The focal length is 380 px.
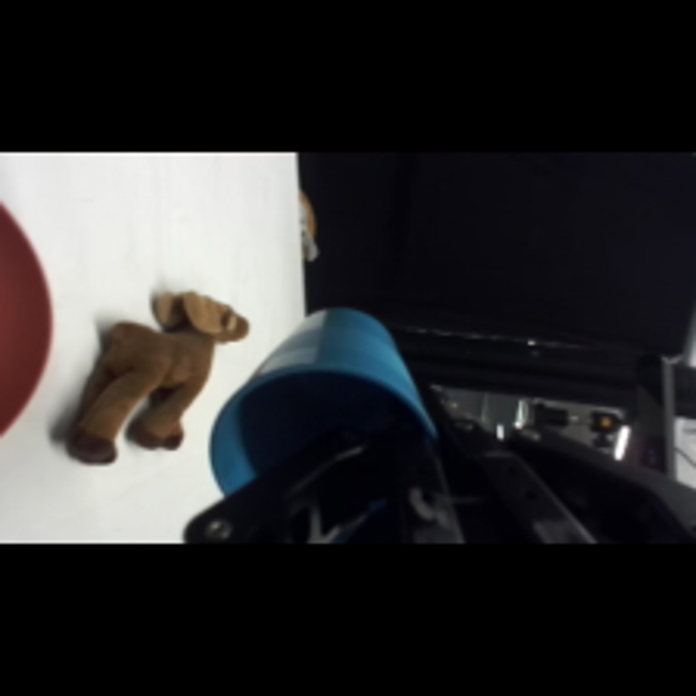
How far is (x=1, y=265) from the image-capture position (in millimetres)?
212

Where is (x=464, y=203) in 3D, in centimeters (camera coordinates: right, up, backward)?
(32.0, 41.6, -104.5)

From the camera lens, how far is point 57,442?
0.302 metres

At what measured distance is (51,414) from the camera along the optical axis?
296mm

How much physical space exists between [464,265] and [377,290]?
0.877 feet

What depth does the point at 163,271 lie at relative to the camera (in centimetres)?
39.4

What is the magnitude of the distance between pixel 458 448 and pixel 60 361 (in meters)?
0.325

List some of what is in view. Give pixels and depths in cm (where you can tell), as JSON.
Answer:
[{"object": "blue cup", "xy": [318, 408]}, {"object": "pink bowl", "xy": [17, 346], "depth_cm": 21.9}, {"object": "plush animal", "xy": [156, 374], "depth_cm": 34.2}]

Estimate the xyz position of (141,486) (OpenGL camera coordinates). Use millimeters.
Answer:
(-214, -138, -386)

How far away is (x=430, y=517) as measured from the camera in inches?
3.02

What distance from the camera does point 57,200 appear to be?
0.949 feet

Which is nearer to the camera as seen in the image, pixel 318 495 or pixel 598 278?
pixel 318 495

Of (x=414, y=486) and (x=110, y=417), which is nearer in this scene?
(x=414, y=486)

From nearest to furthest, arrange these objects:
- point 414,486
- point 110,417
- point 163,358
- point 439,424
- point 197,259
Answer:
point 414,486
point 439,424
point 110,417
point 163,358
point 197,259

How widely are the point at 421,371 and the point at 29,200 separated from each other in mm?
1118

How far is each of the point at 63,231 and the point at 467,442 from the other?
341 millimetres

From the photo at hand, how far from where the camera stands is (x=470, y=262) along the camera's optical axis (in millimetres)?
1104

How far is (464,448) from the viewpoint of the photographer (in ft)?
0.342
